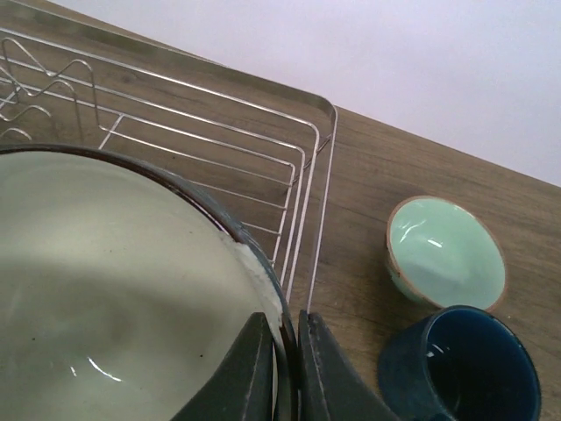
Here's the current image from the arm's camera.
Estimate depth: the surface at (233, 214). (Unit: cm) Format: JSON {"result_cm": 35.9}
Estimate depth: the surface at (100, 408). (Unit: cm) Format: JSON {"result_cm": 12.3}
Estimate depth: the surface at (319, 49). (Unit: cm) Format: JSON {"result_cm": 42.8}
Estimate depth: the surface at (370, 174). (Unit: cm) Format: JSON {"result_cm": 43.1}
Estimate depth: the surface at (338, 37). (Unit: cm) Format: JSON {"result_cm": 40.8}
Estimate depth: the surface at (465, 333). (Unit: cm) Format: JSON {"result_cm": 28.5}
